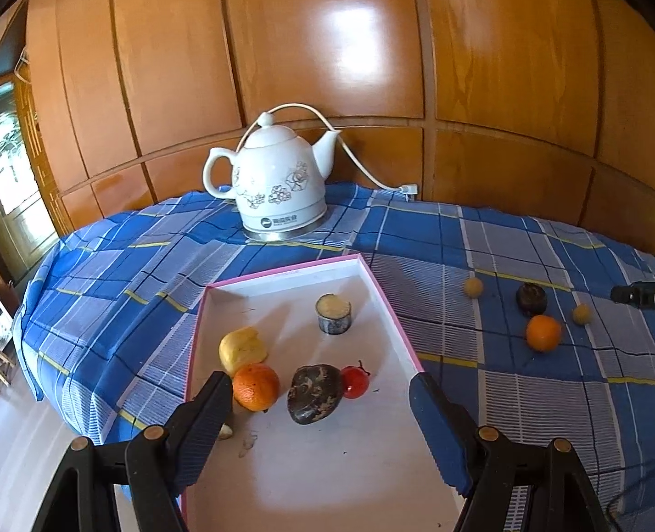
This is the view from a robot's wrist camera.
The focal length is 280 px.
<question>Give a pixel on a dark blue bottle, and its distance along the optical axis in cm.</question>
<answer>No dark blue bottle in view.</answer>
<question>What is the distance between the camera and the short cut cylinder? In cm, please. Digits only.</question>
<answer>25.9</answer>
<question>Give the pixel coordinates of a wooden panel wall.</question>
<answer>(322, 69)</answer>
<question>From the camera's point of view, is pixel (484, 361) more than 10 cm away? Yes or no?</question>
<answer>Yes.</answer>
